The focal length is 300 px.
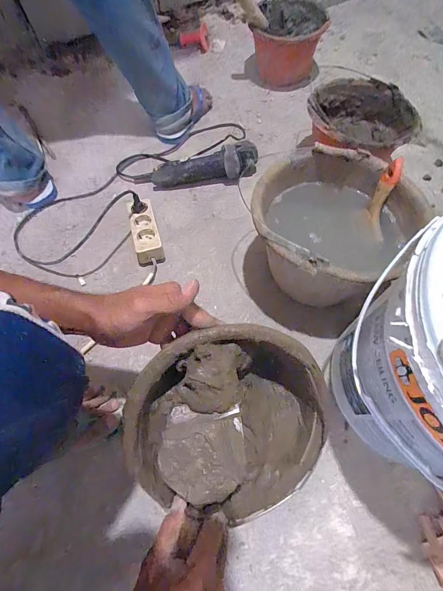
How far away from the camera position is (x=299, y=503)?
0.49 m

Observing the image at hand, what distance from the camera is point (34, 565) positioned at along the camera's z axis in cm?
47.0

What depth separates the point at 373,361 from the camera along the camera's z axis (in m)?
0.37

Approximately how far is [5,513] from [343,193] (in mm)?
763

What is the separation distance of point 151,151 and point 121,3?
327 mm

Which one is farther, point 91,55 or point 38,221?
point 91,55

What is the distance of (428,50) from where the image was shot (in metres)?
1.05

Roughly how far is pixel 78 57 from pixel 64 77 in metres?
0.09

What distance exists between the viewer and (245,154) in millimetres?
732

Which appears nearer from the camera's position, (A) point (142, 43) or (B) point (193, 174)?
(B) point (193, 174)

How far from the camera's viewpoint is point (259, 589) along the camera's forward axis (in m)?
0.45

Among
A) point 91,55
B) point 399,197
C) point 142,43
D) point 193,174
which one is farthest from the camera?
point 91,55

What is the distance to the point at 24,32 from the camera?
986 mm

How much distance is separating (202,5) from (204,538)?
1.60 metres

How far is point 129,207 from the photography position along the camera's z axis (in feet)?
2.26

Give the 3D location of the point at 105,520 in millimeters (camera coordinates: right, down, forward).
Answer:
(-179, 346, 494)

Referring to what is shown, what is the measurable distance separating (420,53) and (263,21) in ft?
2.17

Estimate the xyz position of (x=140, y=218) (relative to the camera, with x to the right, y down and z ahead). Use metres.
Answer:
(-0.183, -0.178, 0.679)

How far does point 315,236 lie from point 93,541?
60.2cm

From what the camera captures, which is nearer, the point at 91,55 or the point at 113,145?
the point at 113,145

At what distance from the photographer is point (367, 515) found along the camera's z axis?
48.3 cm

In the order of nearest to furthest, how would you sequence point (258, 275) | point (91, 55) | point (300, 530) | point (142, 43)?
point (300, 530) < point (258, 275) < point (142, 43) < point (91, 55)

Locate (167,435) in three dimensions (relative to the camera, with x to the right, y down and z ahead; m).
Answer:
(-0.058, 0.151, 0.341)
